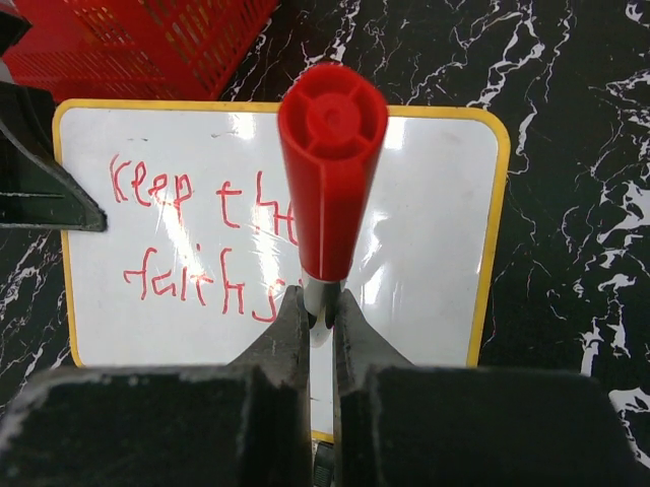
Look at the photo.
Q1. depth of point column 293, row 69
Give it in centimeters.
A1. Somewhere near 49.9 cm.

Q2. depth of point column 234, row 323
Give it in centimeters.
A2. Somewhere near 27.2 cm.

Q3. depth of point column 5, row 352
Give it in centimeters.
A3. Somewhere near 42.8 cm.

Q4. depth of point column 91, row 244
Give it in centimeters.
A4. Somewhere near 28.9 cm.

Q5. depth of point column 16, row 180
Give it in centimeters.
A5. Somewhere near 27.5 cm.

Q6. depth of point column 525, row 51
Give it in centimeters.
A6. Somewhere near 39.2 cm.

